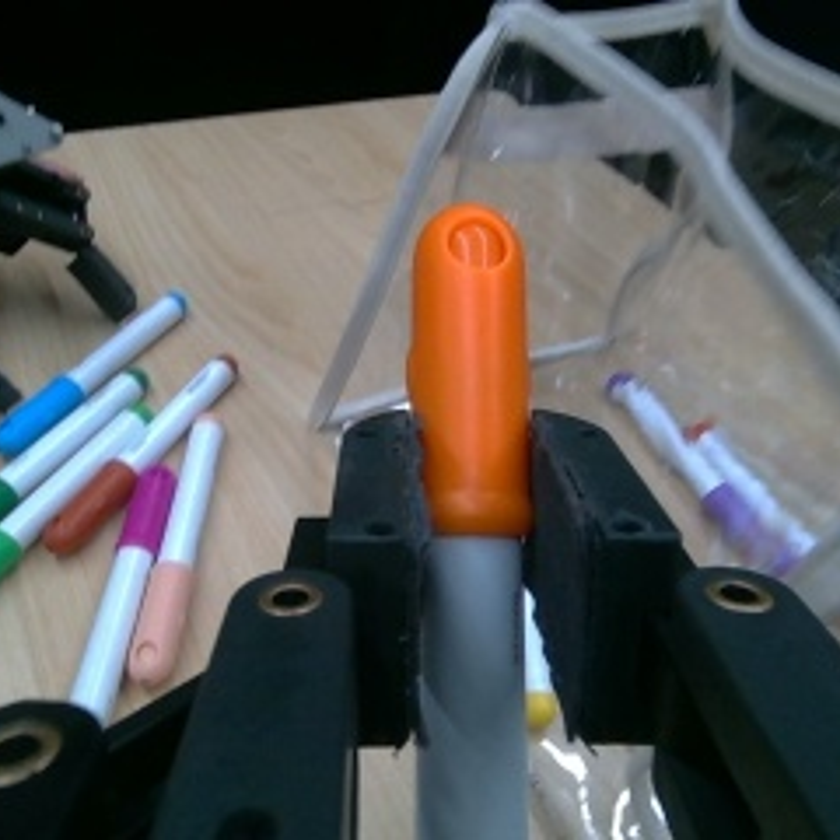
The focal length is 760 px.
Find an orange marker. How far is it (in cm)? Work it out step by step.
Location: (467, 376)
Endpoints: (407, 369), (526, 369)
Size in the image = 526 - 407 = 119 px
Real size ≈ 1.9 cm
Depth = focal length * real size / size in the image = 760 * 1.9 / 119 = 12.1 cm
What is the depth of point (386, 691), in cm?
7.8
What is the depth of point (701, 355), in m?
0.47
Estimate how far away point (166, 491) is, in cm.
32.5
